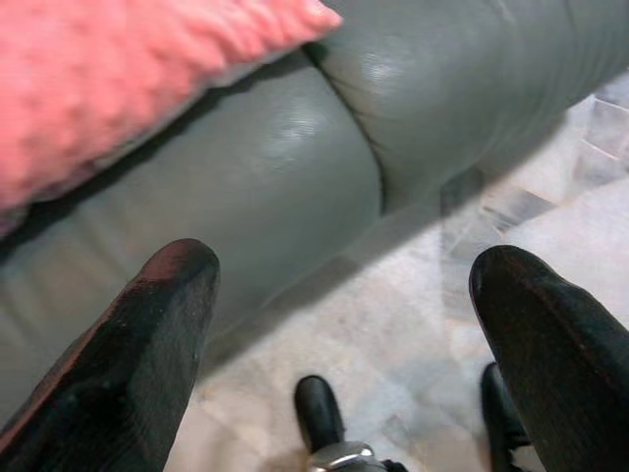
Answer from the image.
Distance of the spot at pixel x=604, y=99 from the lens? 80.8 cm
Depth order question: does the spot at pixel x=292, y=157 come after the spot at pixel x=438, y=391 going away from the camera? nope
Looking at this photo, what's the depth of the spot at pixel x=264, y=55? 25.3 cm
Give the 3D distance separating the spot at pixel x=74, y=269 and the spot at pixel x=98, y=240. 2.5 cm
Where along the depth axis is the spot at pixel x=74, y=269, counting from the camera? 26.5 cm
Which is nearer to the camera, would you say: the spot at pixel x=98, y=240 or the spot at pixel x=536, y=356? the spot at pixel x=536, y=356
